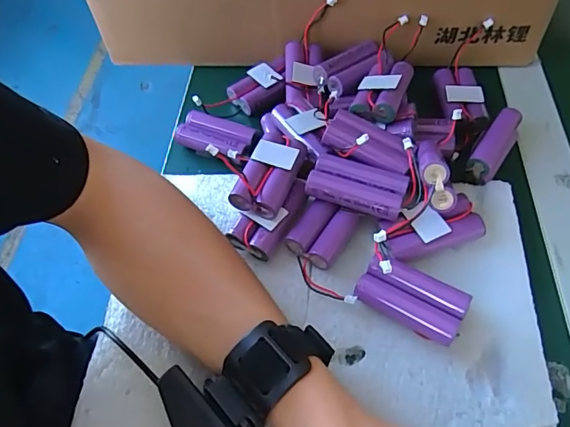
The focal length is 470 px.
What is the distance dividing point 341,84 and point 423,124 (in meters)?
0.075

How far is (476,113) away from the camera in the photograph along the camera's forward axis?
0.395m

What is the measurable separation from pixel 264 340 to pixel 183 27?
31.0 cm

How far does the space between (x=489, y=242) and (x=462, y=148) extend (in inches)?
3.52

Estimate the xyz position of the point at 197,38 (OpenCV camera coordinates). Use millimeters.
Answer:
(-81, -162, 433)

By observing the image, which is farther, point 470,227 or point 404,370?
point 470,227

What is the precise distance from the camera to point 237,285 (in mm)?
268

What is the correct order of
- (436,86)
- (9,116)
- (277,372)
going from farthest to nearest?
1. (436,86)
2. (9,116)
3. (277,372)

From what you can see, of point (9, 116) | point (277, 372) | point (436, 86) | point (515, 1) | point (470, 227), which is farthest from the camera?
point (436, 86)

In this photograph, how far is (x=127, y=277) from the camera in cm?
28.2

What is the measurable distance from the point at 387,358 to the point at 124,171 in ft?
0.676

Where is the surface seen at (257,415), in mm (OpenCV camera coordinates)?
(-14, 104, 240)

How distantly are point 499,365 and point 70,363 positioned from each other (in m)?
0.362

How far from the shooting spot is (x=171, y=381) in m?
0.261

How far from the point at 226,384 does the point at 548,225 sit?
267 mm

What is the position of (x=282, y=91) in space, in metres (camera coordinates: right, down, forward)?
(-0.002, -0.108, 0.414)

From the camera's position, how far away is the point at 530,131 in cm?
39.5

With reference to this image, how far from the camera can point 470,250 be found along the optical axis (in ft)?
1.075

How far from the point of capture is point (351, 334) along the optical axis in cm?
30.1

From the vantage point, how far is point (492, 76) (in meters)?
0.463

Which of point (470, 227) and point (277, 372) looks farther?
point (470, 227)

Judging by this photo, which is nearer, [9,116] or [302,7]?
[9,116]

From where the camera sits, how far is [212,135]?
39.4 cm
